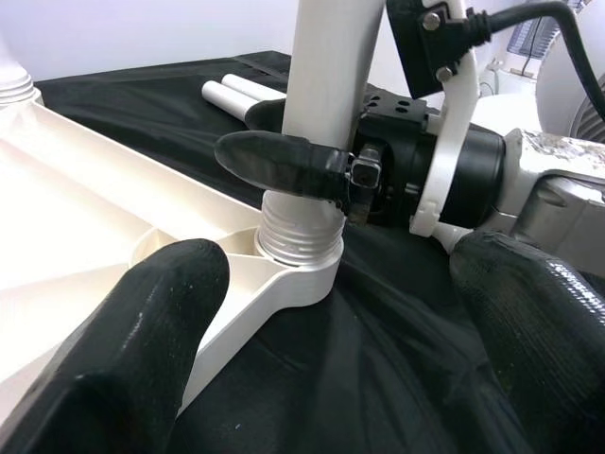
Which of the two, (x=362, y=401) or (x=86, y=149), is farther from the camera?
(x=86, y=149)

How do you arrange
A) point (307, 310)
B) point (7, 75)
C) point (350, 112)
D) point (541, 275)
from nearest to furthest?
point (541, 275), point (350, 112), point (307, 310), point (7, 75)

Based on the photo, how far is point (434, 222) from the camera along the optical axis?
169 millimetres

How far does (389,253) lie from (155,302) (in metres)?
0.24

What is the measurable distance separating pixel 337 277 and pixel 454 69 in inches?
6.12

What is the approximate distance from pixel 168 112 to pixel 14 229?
212 millimetres

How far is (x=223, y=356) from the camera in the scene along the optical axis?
0.20 metres

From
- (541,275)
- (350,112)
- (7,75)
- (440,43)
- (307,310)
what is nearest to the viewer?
(541,275)

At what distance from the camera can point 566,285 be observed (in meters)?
0.07

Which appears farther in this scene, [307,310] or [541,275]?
[307,310]

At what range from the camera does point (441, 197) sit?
0.530 ft

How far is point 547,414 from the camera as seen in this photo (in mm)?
62

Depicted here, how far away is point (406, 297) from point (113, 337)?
222 millimetres

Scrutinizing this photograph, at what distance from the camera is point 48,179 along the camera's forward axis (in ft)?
0.92

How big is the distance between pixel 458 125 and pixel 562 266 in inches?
3.74

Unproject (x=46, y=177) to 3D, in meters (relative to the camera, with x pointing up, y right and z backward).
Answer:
(0.035, -0.192, -0.281)

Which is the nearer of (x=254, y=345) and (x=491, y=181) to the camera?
(x=491, y=181)

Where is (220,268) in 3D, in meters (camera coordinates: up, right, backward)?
(-0.010, -0.021, -0.092)

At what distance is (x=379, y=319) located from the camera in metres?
0.24

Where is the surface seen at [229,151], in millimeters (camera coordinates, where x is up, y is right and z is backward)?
(33, -35, -176)

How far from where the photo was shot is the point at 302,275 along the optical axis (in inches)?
8.75

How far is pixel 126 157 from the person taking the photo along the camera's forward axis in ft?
0.94

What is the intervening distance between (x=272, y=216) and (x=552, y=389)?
0.17 metres
